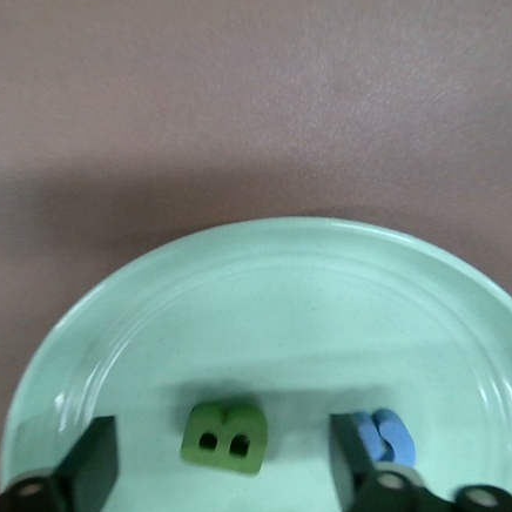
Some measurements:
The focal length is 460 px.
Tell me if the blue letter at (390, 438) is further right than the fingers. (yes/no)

Yes

